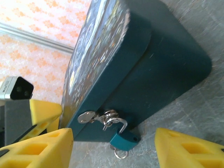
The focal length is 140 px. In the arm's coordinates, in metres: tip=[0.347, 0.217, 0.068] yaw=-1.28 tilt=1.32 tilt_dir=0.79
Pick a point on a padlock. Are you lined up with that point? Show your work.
Padlock: at (125, 140)
Going straight down, the gripper lands at: (169, 140)
Gap right in the image ≈ -0.041 m
Gap up in the image ≈ 0.005 m
Image right, in the arm's axes = (cos(yaw), sin(yaw)) = (cos(-1.28), sin(-1.28)) = (0.287, -0.958)
Image up, in the arm's axes = (-sin(yaw), cos(yaw)) = (0.958, 0.287)
Move = gap right * image right + gap up * image up = -0.041 * (0.287, -0.958) + 0.005 * (0.958, 0.287) = (-0.007, 0.041) m
Target = tip + move = (0.347, 0.217) + (-0.007, 0.041) = (0.340, 0.258) m
Length of the move = sqrt((-0.007)^2 + 0.041^2) = 0.042 m
Lined up (within 0.02 m)? 0.042 >= 0.02, so no
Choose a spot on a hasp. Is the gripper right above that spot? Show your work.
Hasp: at (105, 117)
Going straight down, the gripper lands at: (169, 140)
Gap right in the image ≈ -0.021 m
Gap up in the image ≈ 0.019 m
Image right, in the arm's axes = (cos(yaw), sin(yaw)) = (cos(-1.28), sin(-1.28)) = (0.287, -0.958)
Image up, in the arm's axes = (-sin(yaw), cos(yaw)) = (0.958, 0.287)
Move = gap right * image right + gap up * image up = -0.021 * (0.287, -0.958) + 0.019 * (0.958, 0.287) = (0.012, 0.026) m
Target = tip + move = (0.347, 0.217) + (0.012, 0.026) = (0.359, 0.243) m
Length of the move = sqrt(0.012^2 + 0.026^2) = 0.029 m
Lined up (within 0.02 m)? 0.029 >= 0.02, so no
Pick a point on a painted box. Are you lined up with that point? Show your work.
Painted box: at (140, 63)
Going straight down, the gripper lands at: (169, 140)
Gap right in the image ≈ 0.039 m, after correcting for the viewing angle (in raw pixels, the point is left of the landing spot)
Gap up in the image ≈ 0.033 m
Image right, in the arm's axes = (cos(yaw), sin(yaw)) = (cos(-1.28), sin(-1.28)) = (0.287, -0.958)
Image up, in the arm's axes = (-sin(yaw), cos(yaw)) = (0.958, 0.287)
Move = gap right * image right + gap up * image up = 0.039 * (0.287, -0.958) + 0.033 * (0.958, 0.287) = (0.043, -0.028) m
Target = tip + move = (0.347, 0.217) + (0.043, -0.028) = (0.390, 0.189) m
Length of the move = sqrt(0.043^2 + (-0.028)^2) = 0.051 m
Lined up (within 0.02 m)? 0.051 >= 0.02, so no
